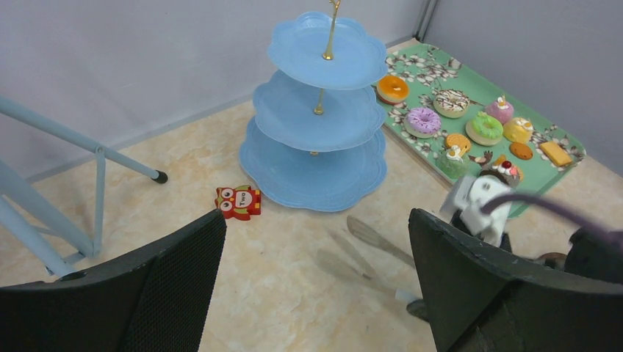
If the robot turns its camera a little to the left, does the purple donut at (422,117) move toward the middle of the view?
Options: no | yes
no

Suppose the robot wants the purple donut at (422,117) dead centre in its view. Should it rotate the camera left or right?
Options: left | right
right

